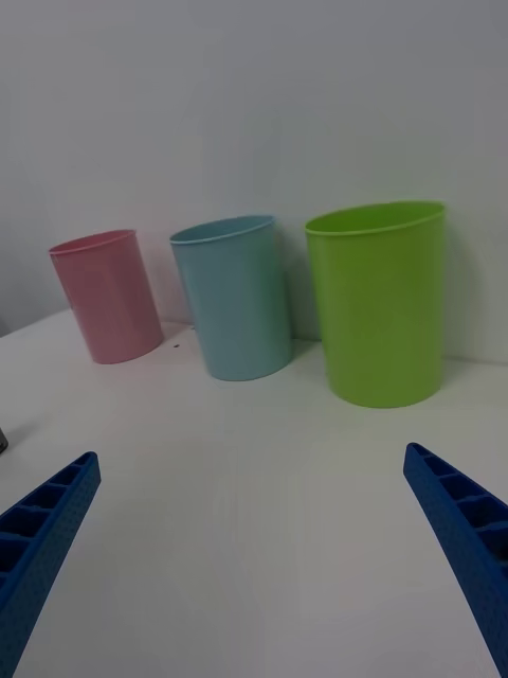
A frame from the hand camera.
For the pink bin at x=105, y=296, is its width over 10 cm? Answer: yes
Could you tell me the width of the light blue bin at x=235, y=298? Answer: approx. 14.3 cm
Do you know how wide the lime green bin at x=378, y=302 is? Answer: approx. 13.8 cm
